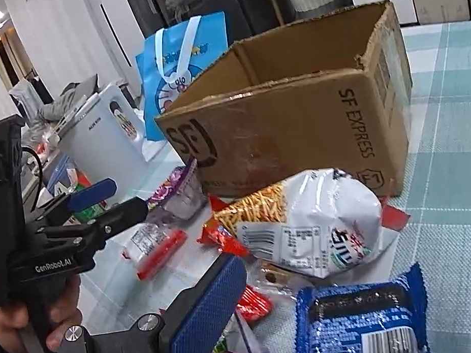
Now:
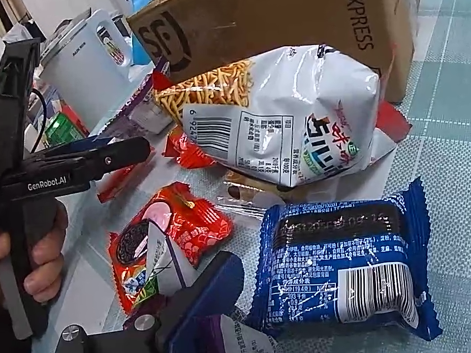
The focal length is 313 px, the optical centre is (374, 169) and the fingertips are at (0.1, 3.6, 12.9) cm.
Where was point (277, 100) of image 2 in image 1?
[307, 215]
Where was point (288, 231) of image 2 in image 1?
[320, 308]
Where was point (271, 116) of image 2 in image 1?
[303, 227]
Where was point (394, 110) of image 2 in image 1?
[394, 210]
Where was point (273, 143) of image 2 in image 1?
[306, 248]
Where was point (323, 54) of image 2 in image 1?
[338, 178]
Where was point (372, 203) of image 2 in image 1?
[383, 285]
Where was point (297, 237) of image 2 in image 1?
[329, 313]
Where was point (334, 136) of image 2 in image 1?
[352, 242]
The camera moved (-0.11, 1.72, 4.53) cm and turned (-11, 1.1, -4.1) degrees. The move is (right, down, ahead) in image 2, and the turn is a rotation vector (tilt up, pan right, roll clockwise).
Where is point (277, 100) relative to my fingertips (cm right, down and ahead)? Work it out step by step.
Match in image 1: (307, 215)
Lens distortion: too large to triangulate
Depth by eye ≈ 11.2 cm
Right of the camera ≈ -3.6 cm
Down from the camera ≈ -2.6 cm
Offset = (right, down, depth) - fingertips = (-3.6, -2.6, 11.2) - (0.1, 3.6, 12.9) = (-3.7, -6.2, -1.7) cm
Between the fingers? no
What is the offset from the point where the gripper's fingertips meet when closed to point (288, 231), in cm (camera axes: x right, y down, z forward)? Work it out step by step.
Match in image 1: (320, 308)
Lens distortion: too large to triangulate
Depth by eye ≈ 12.4 cm
Right of the camera ≈ -3.6 cm
Down from the camera ≈ 2.5 cm
Offset = (right, down, depth) - fingertips = (-3.6, 2.5, 12.4) - (0.1, 3.6, 12.9) = (-3.7, -1.1, -0.5) cm
Between the fingers? maybe
